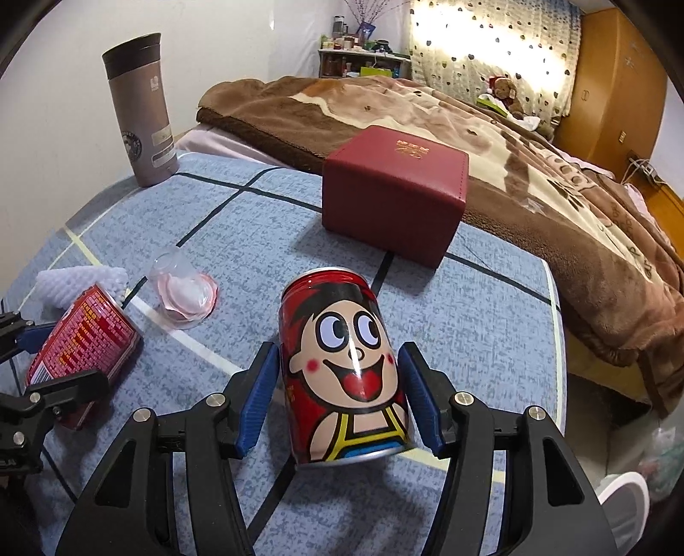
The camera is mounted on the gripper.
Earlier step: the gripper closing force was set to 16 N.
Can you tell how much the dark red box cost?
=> No, the photo doesn't show its price.
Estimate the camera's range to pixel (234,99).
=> 49.5 cm
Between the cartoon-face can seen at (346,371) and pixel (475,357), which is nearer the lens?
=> the cartoon-face can seen at (346,371)
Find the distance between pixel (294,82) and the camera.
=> 61.6 cm
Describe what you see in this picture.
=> A black gripper with blue pads is around a red can with a cartoon face above a blue patterned table, which also holds a tumbler, a dark red box and some small items, with a bed covered by a brown blanket behind it.
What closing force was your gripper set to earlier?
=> 16 N
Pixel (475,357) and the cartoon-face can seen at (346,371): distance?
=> 10.4 cm
